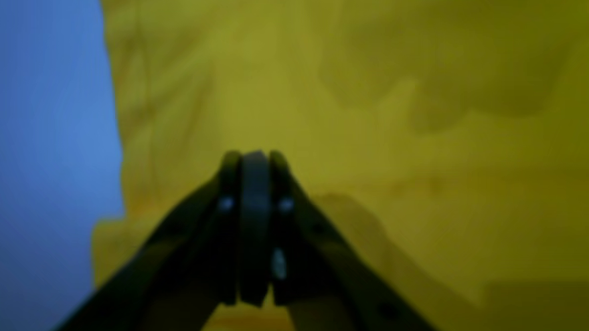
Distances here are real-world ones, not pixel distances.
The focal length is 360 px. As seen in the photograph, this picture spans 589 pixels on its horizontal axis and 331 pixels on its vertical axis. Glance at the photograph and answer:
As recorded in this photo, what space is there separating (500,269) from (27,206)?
0.825 ft

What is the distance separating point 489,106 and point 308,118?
6.9cm

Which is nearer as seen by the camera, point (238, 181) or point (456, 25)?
point (238, 181)

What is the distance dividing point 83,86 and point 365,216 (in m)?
0.174

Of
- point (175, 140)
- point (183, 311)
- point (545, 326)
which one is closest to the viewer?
point (183, 311)

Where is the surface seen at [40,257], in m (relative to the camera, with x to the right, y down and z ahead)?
(-0.157, 0.056, 0.203)

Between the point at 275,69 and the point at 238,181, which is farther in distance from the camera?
the point at 275,69

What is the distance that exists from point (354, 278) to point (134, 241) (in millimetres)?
148

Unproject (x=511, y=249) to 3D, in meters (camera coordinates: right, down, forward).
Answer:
(0.078, 0.031, 0.140)

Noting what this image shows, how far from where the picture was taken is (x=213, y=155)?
0.178m

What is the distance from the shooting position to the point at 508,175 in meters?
0.143

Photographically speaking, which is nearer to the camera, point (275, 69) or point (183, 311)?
point (183, 311)

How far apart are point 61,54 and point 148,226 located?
0.122 m

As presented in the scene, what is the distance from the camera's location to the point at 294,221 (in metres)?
0.090

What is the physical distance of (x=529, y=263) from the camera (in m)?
0.138

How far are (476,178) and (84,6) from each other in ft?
0.737

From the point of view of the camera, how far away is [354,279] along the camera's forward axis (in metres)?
0.071

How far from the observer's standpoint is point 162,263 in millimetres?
71

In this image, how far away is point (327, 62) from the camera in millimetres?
166

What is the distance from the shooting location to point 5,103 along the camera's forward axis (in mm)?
219

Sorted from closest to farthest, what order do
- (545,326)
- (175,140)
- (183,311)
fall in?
(183,311) < (545,326) < (175,140)

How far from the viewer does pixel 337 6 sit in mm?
166

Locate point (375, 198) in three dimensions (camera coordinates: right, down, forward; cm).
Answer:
(3.3, 1.4, 15.5)
